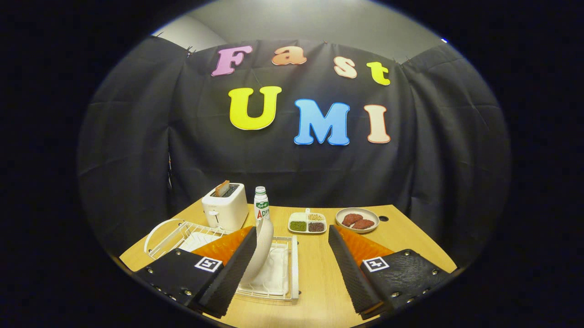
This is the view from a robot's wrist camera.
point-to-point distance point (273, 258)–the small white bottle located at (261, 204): 21.9 centimeters
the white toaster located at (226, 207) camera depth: 43.8 centimeters
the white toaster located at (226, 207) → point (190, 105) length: 86.4 centimeters
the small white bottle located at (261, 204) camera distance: 49.8 centimeters
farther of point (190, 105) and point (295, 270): point (190, 105)
